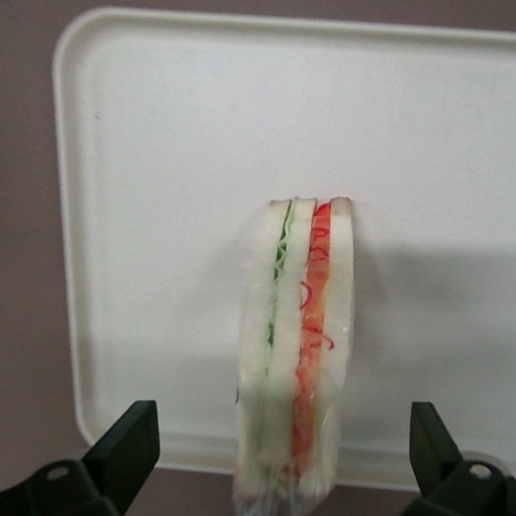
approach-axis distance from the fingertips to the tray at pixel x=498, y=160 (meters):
0.085
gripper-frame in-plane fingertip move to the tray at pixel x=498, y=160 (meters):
right by 0.110 and up by 0.099
